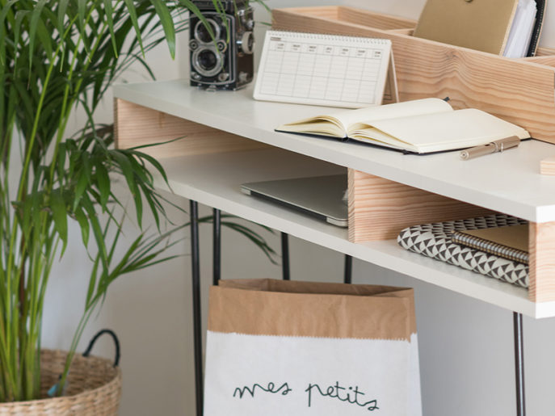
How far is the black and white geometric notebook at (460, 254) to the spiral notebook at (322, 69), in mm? Approximately 574 mm.
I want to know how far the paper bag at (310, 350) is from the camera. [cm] Approximately 253.7 cm.
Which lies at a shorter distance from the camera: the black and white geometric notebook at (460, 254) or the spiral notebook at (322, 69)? The black and white geometric notebook.
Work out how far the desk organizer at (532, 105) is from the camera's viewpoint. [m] Approximately 2.368 m.
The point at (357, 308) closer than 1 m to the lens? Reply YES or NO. NO.
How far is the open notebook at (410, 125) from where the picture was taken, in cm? Approximately 229.5 cm.
